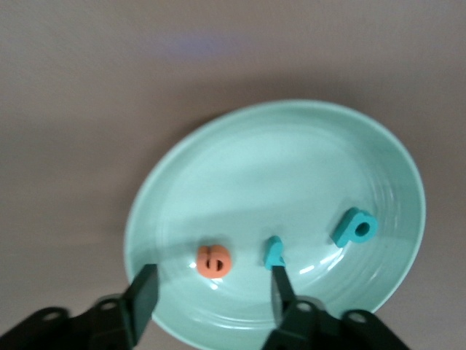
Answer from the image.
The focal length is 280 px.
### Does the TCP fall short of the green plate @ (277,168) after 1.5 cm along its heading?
yes

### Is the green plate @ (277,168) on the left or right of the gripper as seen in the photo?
Right, no doubt.

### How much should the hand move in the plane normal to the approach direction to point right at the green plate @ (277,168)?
Shift 3.9 cm right and 6.2 cm up.

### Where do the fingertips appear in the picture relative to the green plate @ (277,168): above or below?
The fingertips appear below the green plate @ (277,168) in the picture.

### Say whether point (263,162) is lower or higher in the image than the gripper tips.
In the image, point (263,162) appears higher than the gripper tips.

